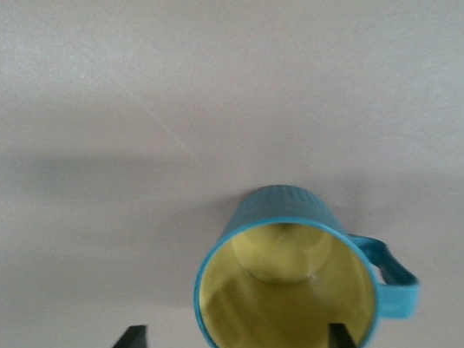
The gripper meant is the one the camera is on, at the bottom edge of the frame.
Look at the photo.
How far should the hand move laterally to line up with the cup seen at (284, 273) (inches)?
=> right: 1.1 in
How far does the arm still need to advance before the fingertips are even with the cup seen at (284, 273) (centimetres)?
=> around 7.3 cm
